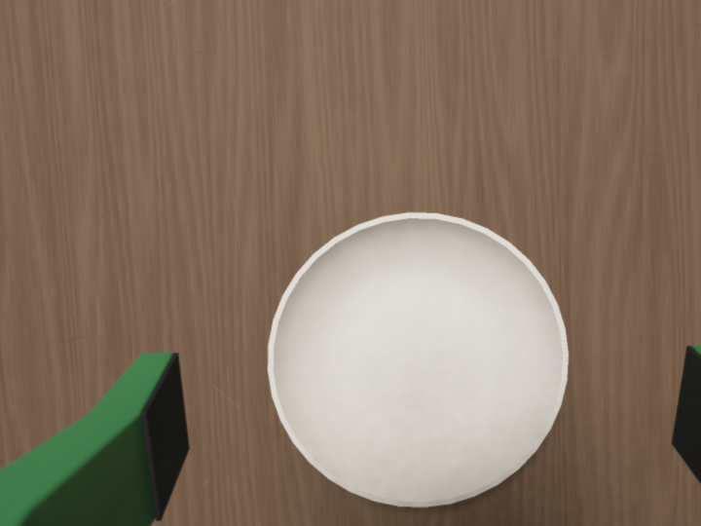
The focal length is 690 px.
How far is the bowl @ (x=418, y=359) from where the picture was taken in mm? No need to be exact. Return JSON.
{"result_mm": 415}
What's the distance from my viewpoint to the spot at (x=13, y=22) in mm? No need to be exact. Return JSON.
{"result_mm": 405}
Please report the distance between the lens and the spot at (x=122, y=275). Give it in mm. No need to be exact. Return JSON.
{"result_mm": 418}
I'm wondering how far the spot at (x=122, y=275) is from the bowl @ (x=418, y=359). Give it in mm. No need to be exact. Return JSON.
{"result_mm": 185}
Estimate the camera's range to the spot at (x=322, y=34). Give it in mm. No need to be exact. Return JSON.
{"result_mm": 402}
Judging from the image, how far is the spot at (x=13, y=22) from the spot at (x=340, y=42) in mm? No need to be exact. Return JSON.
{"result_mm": 191}
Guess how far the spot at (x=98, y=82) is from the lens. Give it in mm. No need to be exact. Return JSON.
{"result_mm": 407}
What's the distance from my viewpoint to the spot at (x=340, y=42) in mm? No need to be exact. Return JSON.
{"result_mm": 402}
